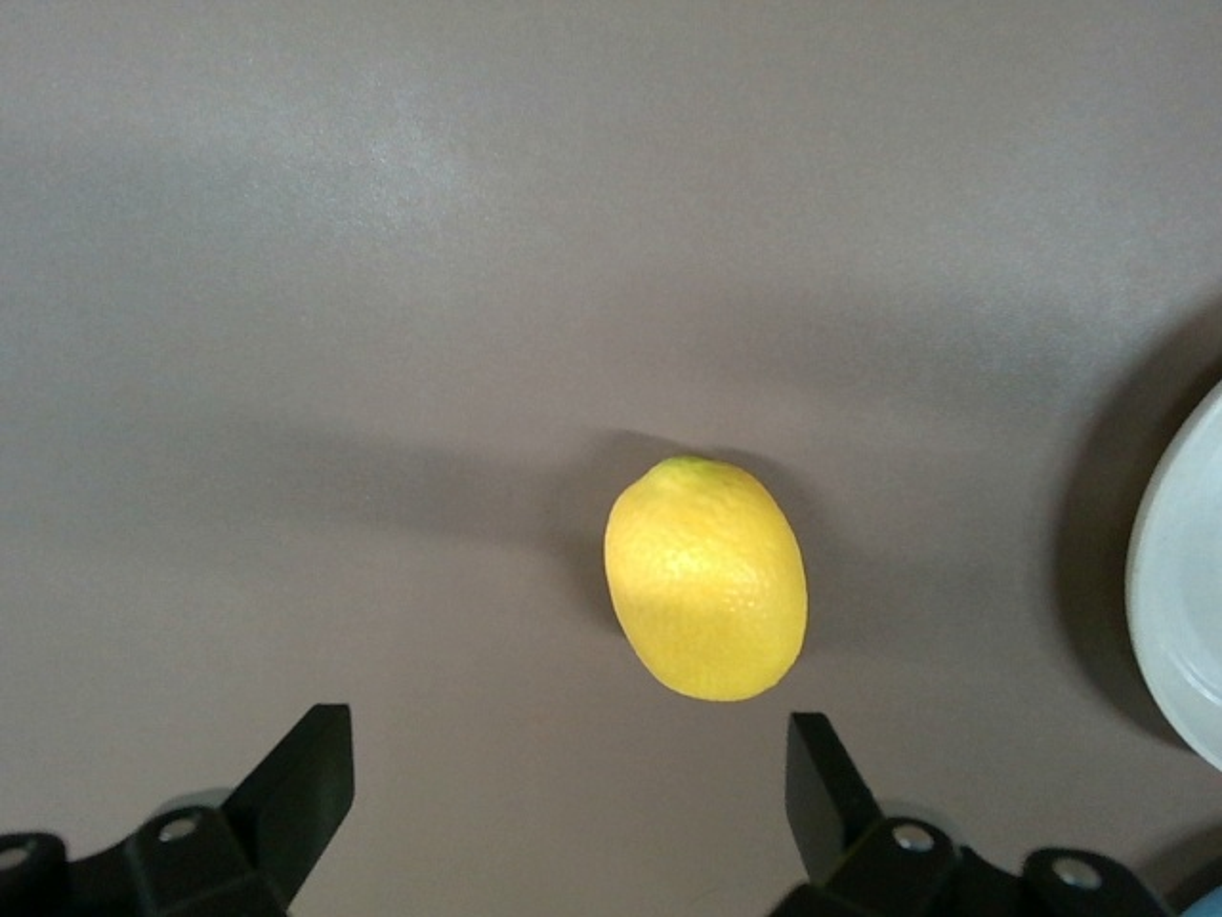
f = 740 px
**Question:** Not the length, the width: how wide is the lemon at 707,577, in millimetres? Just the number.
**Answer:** 60

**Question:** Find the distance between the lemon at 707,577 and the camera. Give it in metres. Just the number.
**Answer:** 0.215

